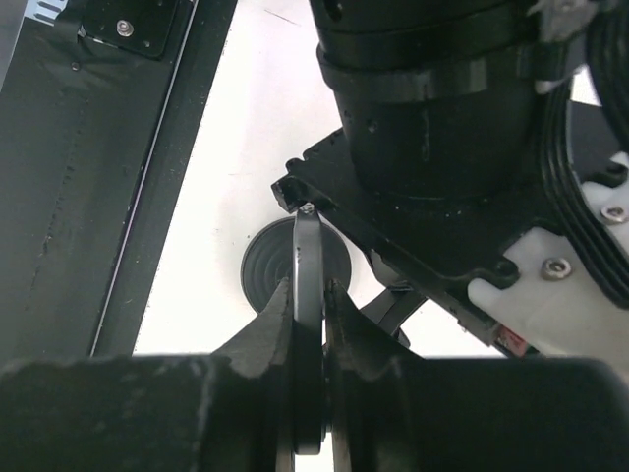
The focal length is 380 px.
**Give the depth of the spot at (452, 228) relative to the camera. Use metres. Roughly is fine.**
0.09 metres

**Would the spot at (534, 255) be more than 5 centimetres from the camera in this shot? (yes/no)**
yes

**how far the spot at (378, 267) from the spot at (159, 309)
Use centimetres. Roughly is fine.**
26 centimetres

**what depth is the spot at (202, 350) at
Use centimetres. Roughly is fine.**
38 centimetres

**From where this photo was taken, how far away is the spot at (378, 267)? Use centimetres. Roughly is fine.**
20 centimetres

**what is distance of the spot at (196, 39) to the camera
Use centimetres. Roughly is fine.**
36 centimetres

